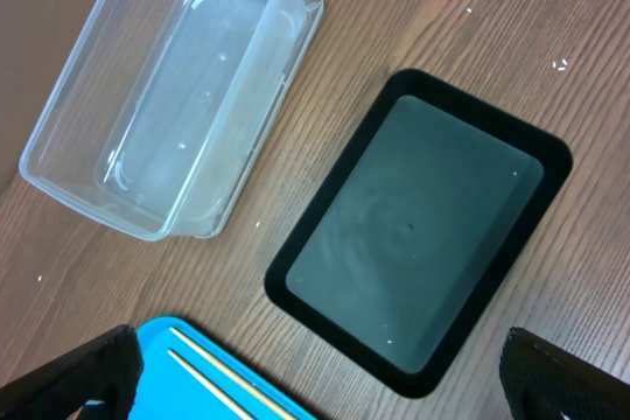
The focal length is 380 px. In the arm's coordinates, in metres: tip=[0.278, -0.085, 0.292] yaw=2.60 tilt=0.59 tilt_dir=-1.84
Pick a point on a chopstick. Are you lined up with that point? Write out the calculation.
Chopstick: at (247, 386)
Where the gripper would land: (372, 282)
Error right in the picture ≈ -0.131 m
Error up in the picture ≈ -0.109 m
Picture right, in the arm's axes = (cos(yaw), sin(yaw)) = (cos(2.60), sin(2.60)) = (-0.857, 0.516)
Picture up, in the arm's axes = (-sin(yaw), cos(yaw)) = (-0.516, -0.857)
Move = error right * picture right + error up * picture up = -0.131 * (-0.857, 0.516) + (-0.109) * (-0.516, -0.857) = (0.169, 0.026) m
Target = tip + move = (0.278, -0.085) + (0.169, 0.026) = (0.447, -0.059) m
Length of the move = sqrt(0.169^2 + 0.026^2) = 0.171 m
Lined up (within 0.02 m)? 0.171 >= 0.02, so no
